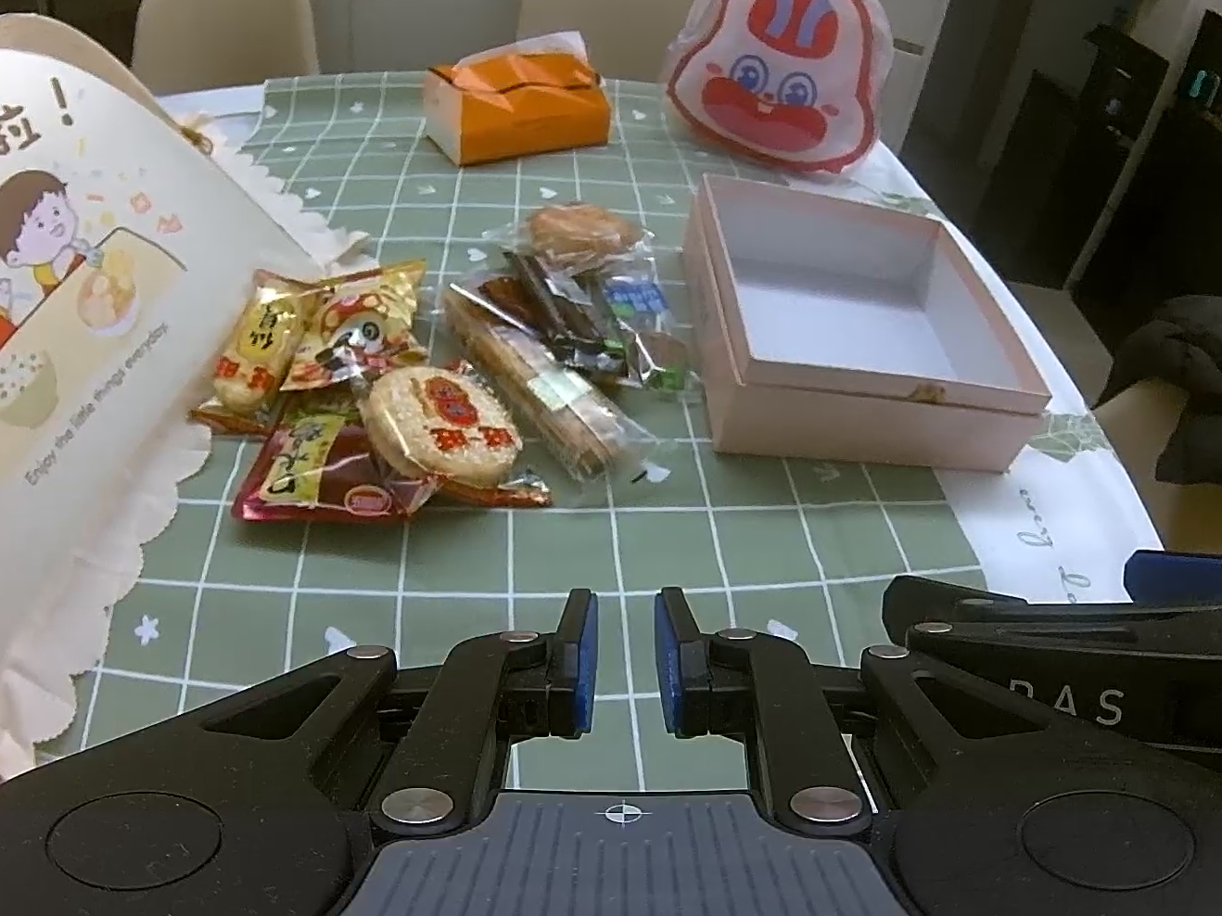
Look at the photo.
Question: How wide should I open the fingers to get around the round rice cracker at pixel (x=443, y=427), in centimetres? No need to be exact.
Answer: Approx. 8 cm

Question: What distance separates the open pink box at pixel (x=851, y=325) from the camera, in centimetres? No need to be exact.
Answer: Approx. 47 cm

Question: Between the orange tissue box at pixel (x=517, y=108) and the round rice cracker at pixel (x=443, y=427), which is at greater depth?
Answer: The orange tissue box

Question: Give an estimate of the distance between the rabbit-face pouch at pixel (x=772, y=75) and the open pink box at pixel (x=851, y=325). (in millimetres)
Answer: Approx. 271 mm

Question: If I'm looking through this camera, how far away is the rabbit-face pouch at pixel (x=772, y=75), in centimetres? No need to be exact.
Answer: Approx. 57 cm

